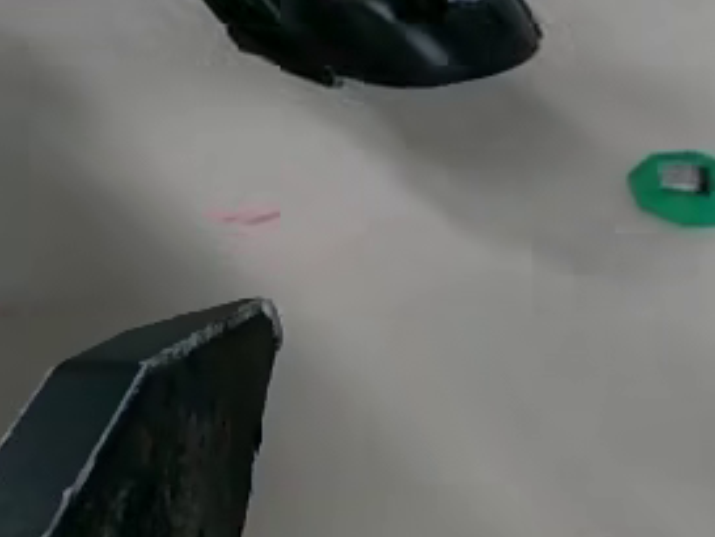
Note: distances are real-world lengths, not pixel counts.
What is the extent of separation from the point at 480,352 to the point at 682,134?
0.162 m

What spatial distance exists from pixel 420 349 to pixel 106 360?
242mm

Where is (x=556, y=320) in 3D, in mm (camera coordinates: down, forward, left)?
(17, 326, -64)

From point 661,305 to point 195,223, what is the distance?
16.5 cm

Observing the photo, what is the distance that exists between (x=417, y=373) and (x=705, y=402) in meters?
0.087

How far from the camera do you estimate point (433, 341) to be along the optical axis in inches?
12.62

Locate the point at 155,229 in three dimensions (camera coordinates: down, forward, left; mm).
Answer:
(-14, 373, 69)

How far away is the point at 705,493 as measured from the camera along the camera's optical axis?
0.268 metres

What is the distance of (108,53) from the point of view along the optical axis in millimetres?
485

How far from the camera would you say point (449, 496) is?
27.3 centimetres

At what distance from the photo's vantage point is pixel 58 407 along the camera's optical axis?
0.074 metres

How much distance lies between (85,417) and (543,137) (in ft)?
1.186

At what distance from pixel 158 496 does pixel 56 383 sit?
0.011 m

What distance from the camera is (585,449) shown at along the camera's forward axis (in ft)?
0.929

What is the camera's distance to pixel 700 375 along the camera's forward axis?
11.93 inches

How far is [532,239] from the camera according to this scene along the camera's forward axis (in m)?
0.360

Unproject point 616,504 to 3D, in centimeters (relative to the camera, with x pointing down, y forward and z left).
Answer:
(6.3, 26.7, -6.9)

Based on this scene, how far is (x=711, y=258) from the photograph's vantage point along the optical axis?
1.142ft
